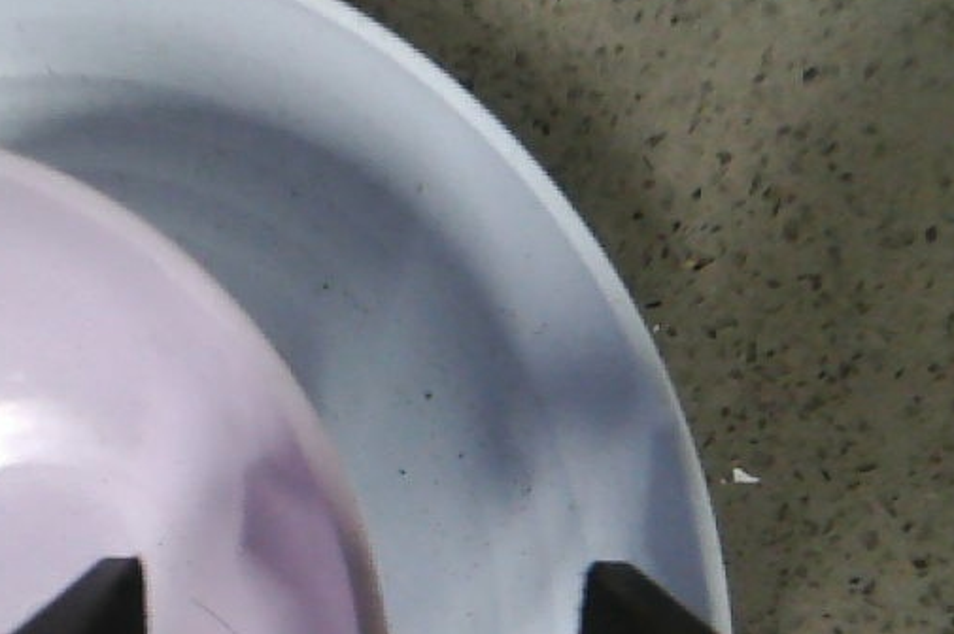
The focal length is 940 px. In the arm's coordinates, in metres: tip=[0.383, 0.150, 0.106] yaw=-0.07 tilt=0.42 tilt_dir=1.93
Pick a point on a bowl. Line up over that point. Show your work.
Bowl: pixel (21, 395)
Going straight down, the gripper lands at: (370, 626)
Offset right in the image ≈ -0.059 m
Offset up in the image ≈ 0.029 m
Image right, in the arm's axes = (cos(yaw), sin(yaw)) = (cos(-0.07), sin(-0.07)) = (0.998, -0.070)
Image up, in the arm's axes = (-sin(yaw), cos(yaw)) = (0.070, 0.998)
Move = offset right × image right + offset up × image up = -0.059 × (0.998, -0.070) + 0.029 × (0.070, 0.998) = (-0.057, 0.033) m
New position = tip + move = (0.383, 0.150) + (-0.057, 0.033) = (0.326, 0.183) m
Length of the move = √((-0.057)² + 0.033²) = 0.066 m
Lined up before moving (within 0.02 m)? 0.066 ≥ 0.02, so no
